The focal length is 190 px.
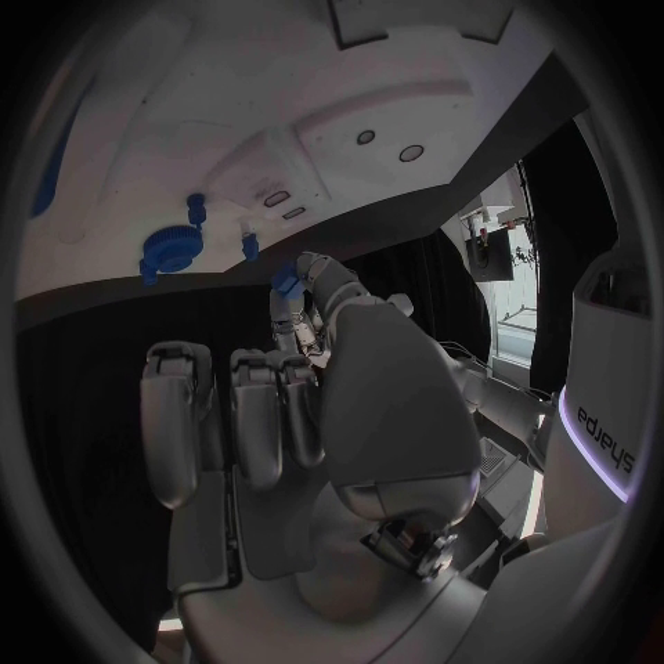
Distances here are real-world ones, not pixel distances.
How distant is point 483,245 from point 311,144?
176.4cm

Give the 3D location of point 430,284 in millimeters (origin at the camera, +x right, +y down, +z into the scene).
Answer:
(739, -268, 1197)

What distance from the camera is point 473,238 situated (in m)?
1.241

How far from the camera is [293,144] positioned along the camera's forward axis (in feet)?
0.319

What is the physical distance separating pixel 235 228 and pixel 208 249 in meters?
0.050

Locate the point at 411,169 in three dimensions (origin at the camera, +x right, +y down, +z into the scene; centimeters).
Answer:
(8.3, -12.8, 14.7)

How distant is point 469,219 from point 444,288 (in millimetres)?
647

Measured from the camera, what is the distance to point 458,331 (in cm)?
119.8

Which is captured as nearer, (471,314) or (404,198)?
(404,198)

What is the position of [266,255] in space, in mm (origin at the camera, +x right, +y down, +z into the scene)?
(-115, -113, 324)

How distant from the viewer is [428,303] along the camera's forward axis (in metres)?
1.204

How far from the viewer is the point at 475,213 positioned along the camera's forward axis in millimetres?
1093

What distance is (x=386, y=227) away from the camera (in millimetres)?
378

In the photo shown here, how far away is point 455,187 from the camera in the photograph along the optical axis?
0.209 m

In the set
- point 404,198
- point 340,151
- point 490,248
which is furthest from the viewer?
point 490,248

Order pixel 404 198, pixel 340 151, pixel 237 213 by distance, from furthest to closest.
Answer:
1. pixel 404 198
2. pixel 237 213
3. pixel 340 151

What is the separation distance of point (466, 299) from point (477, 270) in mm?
353

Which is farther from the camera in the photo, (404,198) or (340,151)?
(404,198)

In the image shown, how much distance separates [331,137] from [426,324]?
4.327 feet

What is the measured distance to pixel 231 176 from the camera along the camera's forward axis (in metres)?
0.096

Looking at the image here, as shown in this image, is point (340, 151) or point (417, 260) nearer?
point (340, 151)

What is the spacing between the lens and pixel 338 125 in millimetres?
82

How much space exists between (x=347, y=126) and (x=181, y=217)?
140mm
